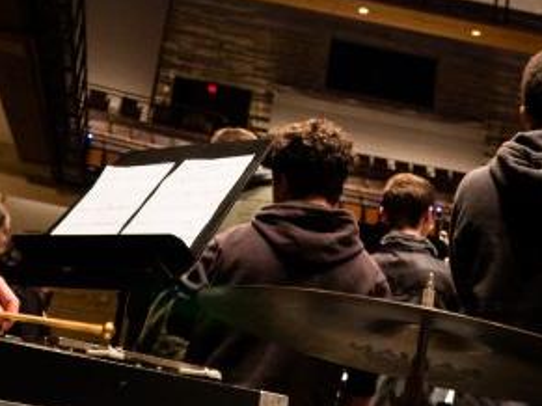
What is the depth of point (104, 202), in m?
2.35
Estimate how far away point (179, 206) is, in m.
2.14
